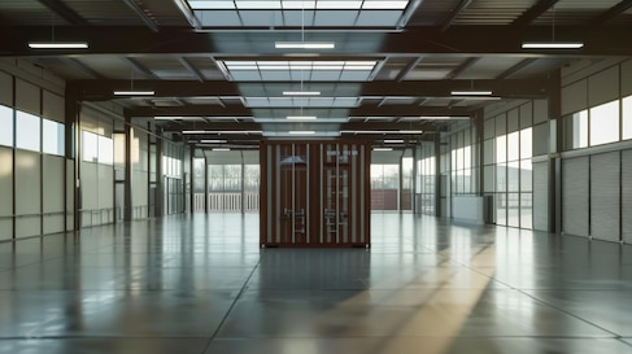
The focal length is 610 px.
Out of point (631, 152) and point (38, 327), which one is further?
point (631, 152)

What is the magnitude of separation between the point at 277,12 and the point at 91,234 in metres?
14.1

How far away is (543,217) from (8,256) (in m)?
23.0

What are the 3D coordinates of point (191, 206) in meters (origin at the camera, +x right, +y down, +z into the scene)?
(-12.28, 2.94, 59.65)

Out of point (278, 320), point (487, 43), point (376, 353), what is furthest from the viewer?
point (487, 43)

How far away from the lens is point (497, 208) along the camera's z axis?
3605cm

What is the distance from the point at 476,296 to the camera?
402 inches

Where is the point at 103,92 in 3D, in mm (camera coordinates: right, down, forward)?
(-9808, -3885, 27866)

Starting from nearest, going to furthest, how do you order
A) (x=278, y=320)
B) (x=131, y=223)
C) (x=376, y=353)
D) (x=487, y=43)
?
(x=376, y=353)
(x=278, y=320)
(x=487, y=43)
(x=131, y=223)

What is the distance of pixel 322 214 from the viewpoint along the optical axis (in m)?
20.2

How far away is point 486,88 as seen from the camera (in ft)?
91.2

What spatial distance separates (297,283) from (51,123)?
62.8ft

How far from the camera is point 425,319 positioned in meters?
8.32

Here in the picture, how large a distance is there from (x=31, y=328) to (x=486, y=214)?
32860 mm

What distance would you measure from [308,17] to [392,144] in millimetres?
40019

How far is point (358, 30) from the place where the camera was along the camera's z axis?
1914cm

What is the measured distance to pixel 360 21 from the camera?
18.8m

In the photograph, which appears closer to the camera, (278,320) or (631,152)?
(278,320)

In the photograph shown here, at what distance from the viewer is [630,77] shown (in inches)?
858

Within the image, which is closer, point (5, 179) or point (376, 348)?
point (376, 348)

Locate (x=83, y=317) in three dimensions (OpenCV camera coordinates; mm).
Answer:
(-3202, 1931, 8304)

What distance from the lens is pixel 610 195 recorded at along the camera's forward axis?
23.2 m

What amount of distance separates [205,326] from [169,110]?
30218 mm
